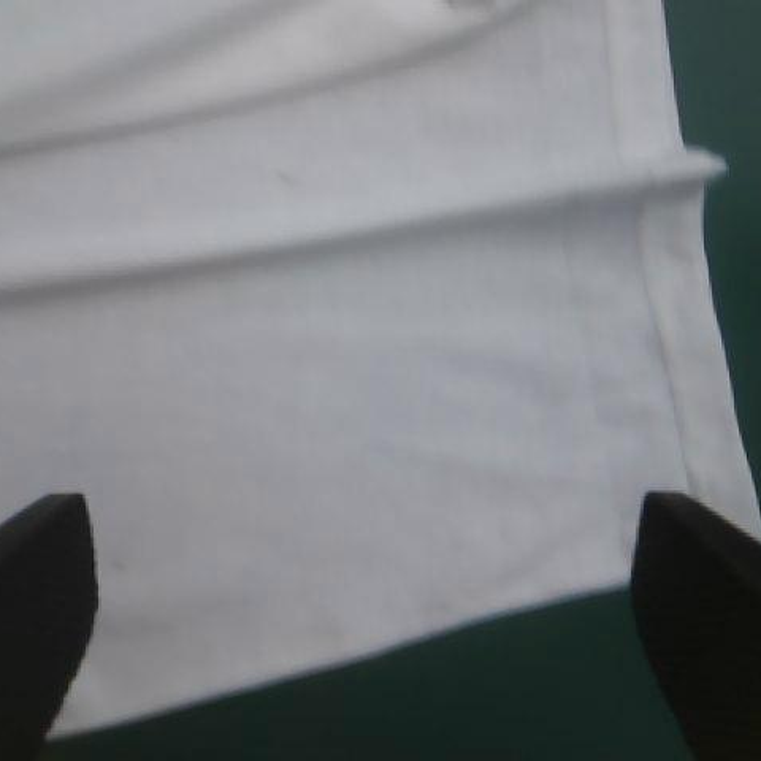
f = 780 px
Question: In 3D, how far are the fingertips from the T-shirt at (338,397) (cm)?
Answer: 14.9 cm

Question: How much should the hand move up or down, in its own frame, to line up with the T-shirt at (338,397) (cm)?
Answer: down 4.1 cm

